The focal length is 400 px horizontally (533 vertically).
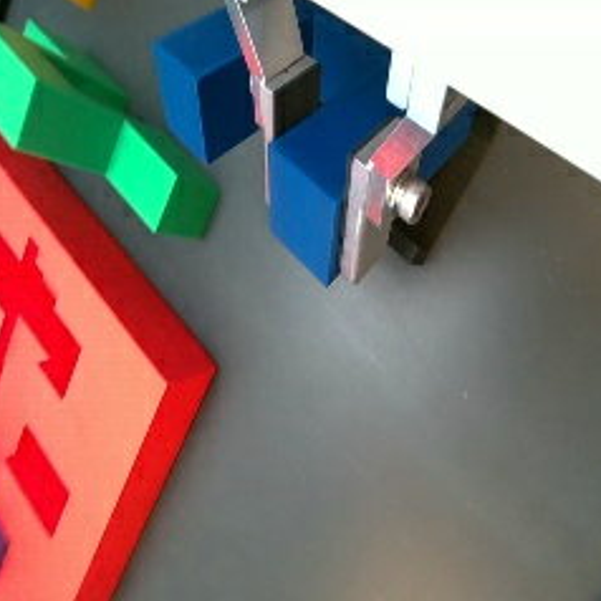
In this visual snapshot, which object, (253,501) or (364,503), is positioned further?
(253,501)

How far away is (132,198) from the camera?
9.51 inches

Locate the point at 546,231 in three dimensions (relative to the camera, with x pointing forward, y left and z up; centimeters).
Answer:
(19.9, -12.4, 2.6)

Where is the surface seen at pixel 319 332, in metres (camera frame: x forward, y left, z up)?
(0.246, -0.012, -0.015)

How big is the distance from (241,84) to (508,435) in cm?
18.7

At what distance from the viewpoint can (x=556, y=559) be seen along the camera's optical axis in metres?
0.200

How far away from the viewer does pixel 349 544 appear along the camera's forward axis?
0.242 metres

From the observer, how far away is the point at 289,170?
0.440 ft

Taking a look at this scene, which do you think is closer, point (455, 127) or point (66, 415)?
point (455, 127)

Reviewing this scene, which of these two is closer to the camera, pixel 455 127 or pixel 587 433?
pixel 455 127

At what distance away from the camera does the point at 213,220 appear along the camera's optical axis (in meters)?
0.273

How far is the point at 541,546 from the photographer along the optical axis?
0.665ft

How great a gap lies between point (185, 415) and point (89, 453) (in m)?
0.061

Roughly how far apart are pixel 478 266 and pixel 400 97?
0.134 m

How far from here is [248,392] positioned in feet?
0.873

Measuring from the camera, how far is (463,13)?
68mm

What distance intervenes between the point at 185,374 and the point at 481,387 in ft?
0.559
